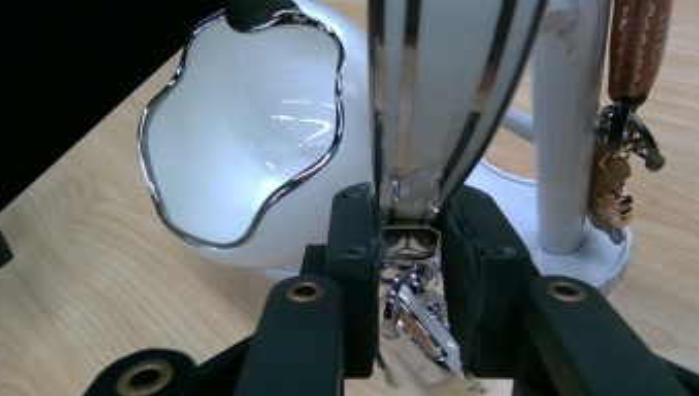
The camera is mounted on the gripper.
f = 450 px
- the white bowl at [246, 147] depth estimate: 27.3cm
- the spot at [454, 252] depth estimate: 8.8cm
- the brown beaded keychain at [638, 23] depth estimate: 10.0cm
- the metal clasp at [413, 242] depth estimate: 9.8cm
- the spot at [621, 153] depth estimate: 14.6cm
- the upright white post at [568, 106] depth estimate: 12.9cm
